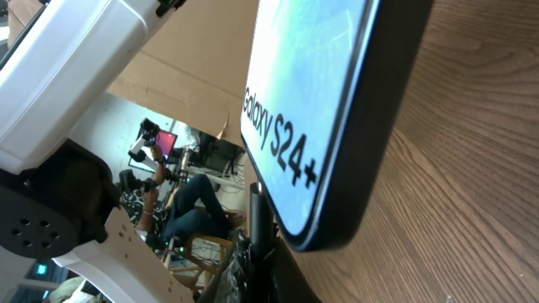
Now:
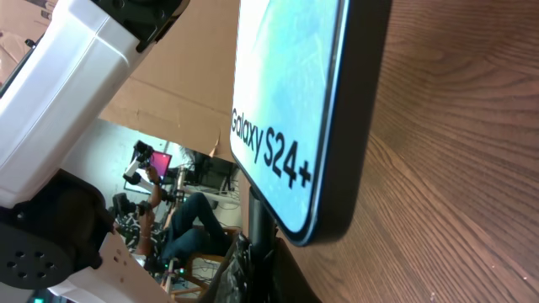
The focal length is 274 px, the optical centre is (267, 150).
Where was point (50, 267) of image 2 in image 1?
[56, 237]
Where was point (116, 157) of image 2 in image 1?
[122, 134]
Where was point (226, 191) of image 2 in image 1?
[229, 174]
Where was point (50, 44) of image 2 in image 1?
[63, 1]
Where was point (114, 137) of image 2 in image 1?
[122, 113]
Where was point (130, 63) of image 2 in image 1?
[149, 28]
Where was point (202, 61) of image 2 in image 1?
[216, 39]
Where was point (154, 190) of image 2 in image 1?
[158, 169]
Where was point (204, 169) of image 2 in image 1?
[208, 151]
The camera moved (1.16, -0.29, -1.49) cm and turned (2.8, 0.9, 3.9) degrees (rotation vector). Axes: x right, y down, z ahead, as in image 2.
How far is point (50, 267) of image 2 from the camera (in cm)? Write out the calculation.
Match in image 1: (56, 237)
Lens distortion: small
With the camera's turn undone = (56, 237) rotated by (-2.8, -0.9, -3.9) degrees = (52, 268)
Parallax in x = 52 − 50 = 2 px, too small to triangulate
Estimated depth ≈ 24.1 cm
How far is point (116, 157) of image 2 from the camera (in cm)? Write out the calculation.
Match in image 1: (122, 134)
Lens distortion: small
With the camera's turn undone = (122, 134) rotated by (-2.8, -0.9, -3.9) degrees = (116, 157)
Parallax in x = 116 − 116 = 0 px, too small to triangulate
Estimated depth ≈ 337.4 cm
